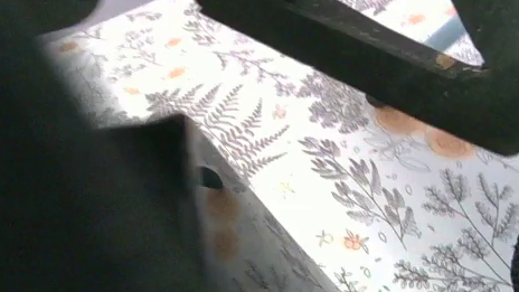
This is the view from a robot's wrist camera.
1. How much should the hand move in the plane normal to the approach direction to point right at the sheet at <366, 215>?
5.2 cm to the right, 11.7 cm down
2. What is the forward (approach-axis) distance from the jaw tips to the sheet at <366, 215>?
15.3 cm
